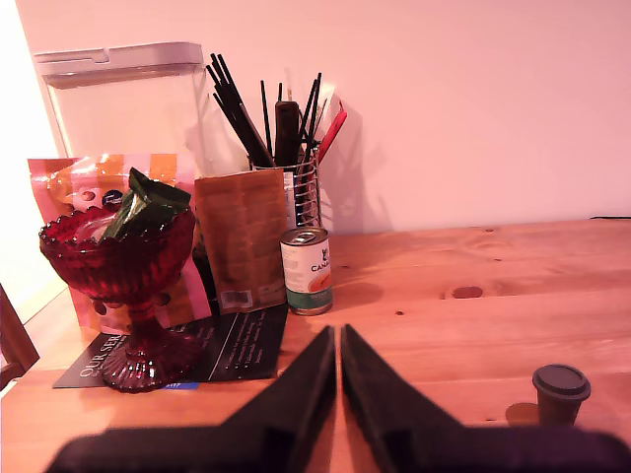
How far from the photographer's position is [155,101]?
58.5cm

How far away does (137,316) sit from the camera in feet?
1.361

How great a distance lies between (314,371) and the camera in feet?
0.330

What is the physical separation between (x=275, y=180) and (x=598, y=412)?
1.192 ft

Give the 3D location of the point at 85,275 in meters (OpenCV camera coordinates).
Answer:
(-0.195, 0.024, 0.363)

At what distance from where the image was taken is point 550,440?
0.055 metres

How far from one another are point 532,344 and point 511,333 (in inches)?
1.03

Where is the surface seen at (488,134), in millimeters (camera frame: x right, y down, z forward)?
(255, -176, 705)

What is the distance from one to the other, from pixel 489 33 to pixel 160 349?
60.6 cm

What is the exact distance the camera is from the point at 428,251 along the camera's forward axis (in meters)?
0.694

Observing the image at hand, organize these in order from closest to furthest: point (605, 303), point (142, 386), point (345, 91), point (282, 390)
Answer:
1. point (282, 390)
2. point (142, 386)
3. point (605, 303)
4. point (345, 91)

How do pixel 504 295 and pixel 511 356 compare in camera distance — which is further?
pixel 504 295

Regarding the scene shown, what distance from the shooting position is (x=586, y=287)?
0.552 metres

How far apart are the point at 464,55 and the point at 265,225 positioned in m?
0.405

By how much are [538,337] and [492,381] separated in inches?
3.80

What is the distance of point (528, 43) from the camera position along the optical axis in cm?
64.9

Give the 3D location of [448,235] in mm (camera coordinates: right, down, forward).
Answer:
(206, -18, 757)

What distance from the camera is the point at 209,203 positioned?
46.8 centimetres

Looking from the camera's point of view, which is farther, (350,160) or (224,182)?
(350,160)

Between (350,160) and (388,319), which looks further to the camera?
(350,160)

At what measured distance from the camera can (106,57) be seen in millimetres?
530

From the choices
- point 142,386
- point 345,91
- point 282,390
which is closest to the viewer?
point 282,390

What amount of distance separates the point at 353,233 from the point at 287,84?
10.77 inches
